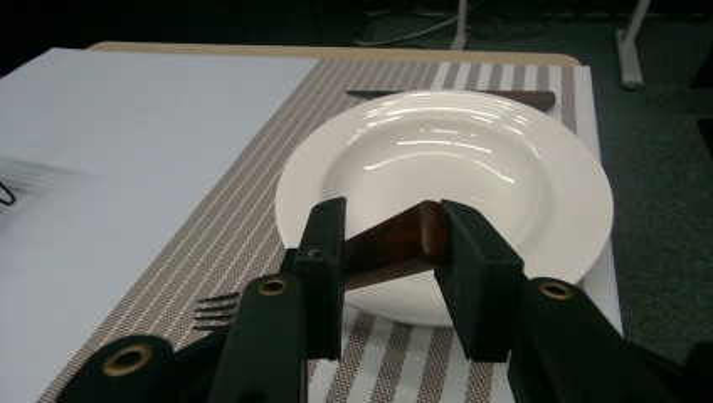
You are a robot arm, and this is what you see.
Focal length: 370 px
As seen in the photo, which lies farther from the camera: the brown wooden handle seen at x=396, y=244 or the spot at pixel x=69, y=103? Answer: The spot at pixel x=69, y=103.
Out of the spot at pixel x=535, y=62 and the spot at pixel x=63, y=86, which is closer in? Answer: The spot at pixel x=535, y=62.
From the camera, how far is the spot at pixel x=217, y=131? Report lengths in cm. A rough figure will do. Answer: 38 cm.
